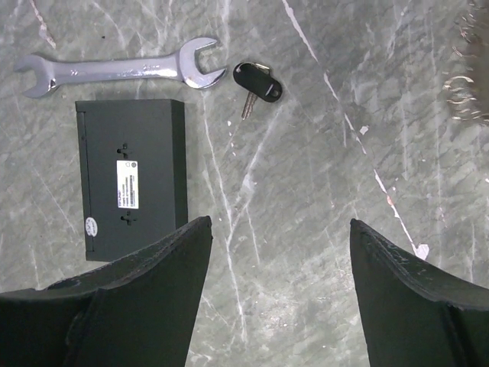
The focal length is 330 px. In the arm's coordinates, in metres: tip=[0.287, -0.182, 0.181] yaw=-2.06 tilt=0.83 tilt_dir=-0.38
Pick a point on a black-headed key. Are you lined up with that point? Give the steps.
Black-headed key: pixel (257, 81)
Where the gripper would land if it went straight down: (308, 193)
Offset right in the picture ≈ -0.047 m
Offset up in the picture ≈ 0.103 m
Picture right, in the arm's axes = (cos(yaw), sin(yaw)) = (cos(-2.06), sin(-2.06)) = (-0.470, -0.883)
Picture up, in the arm's axes = (-sin(yaw), cos(yaw)) = (0.883, -0.470)
Move = offset right * picture right + offset up * picture up = -0.047 * (-0.470, -0.883) + 0.103 * (0.883, -0.470) = (0.113, -0.007) m
Goal = tip + move = (0.287, -0.182) + (0.113, -0.007) = (0.400, -0.189) m
Distance to move = sqrt(0.113^2 + (-0.007)^2) = 0.113 m
Lined up (within 0.02 m)? 0.113 >= 0.02, so no
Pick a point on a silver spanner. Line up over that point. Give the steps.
Silver spanner: pixel (116, 69)
Where the gripper would land if it went straight down: (308, 193)
Offset right in the picture ≈ -0.191 m
Offset up in the picture ≈ 0.119 m
Picture right, in the arm's axes = (cos(yaw), sin(yaw)) = (cos(-2.06), sin(-2.06)) = (-0.470, -0.883)
Picture up, in the arm's axes = (-sin(yaw), cos(yaw)) = (0.883, -0.470)
Move = offset right * picture right + offset up * picture up = -0.191 * (-0.470, -0.883) + 0.119 * (0.883, -0.470) = (0.195, 0.113) m
Goal = tip + move = (0.287, -0.182) + (0.195, 0.113) = (0.482, -0.069) m
Distance to move = sqrt(0.195^2 + 0.113^2) = 0.225 m
Lined up already (within 0.02 m)? 0.225 >= 0.02, so no
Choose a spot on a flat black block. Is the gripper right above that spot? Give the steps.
Flat black block: pixel (131, 180)
Where the gripper would land if it went straight down: (308, 193)
Offset right in the picture ≈ -0.168 m
Offset up in the picture ≈ 0.010 m
Picture right, in the arm's axes = (cos(yaw), sin(yaw)) = (cos(-2.06), sin(-2.06)) = (-0.470, -0.883)
Picture up, in the arm's axes = (-sin(yaw), cos(yaw)) = (0.883, -0.470)
Move = offset right * picture right + offset up * picture up = -0.168 * (-0.470, -0.883) + 0.010 * (0.883, -0.470) = (0.088, 0.144) m
Goal = tip + move = (0.287, -0.182) + (0.088, 0.144) = (0.375, -0.038) m
Distance to move = sqrt(0.088^2 + 0.144^2) = 0.169 m
Lined up (within 0.02 m)? 0.169 >= 0.02, so no
